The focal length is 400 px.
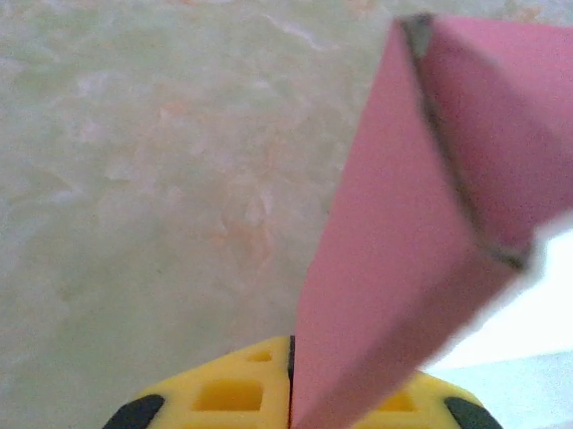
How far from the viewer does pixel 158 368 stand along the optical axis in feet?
0.43

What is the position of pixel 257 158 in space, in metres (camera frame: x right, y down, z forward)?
(-0.014, -0.026, 0.185)

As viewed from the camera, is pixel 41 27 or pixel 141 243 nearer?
pixel 141 243

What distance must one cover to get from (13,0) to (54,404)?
0.591ft

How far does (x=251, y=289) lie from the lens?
154mm

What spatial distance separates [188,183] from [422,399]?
0.426ft

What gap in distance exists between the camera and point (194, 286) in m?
0.15

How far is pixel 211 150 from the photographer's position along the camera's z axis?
179 millimetres

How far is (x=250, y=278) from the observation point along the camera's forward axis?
0.16 m

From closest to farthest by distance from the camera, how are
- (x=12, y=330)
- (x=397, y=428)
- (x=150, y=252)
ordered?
(x=397, y=428) → (x=12, y=330) → (x=150, y=252)

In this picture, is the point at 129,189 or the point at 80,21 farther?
the point at 80,21

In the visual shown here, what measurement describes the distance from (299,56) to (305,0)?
0.06 m

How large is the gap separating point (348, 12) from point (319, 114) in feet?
0.34

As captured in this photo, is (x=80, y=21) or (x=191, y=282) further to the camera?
(x=80, y=21)

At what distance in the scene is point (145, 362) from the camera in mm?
132

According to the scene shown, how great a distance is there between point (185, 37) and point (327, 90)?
0.08 metres

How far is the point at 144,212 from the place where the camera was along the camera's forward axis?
6.13 inches

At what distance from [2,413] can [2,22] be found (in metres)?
0.16

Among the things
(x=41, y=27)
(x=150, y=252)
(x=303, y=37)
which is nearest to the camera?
(x=150, y=252)

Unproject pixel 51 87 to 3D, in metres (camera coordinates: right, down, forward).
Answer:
(-0.101, -0.054, 0.170)

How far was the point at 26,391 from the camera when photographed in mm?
119

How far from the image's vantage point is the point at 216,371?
72 mm

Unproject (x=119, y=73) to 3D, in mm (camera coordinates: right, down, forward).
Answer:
(-78, -66, 184)
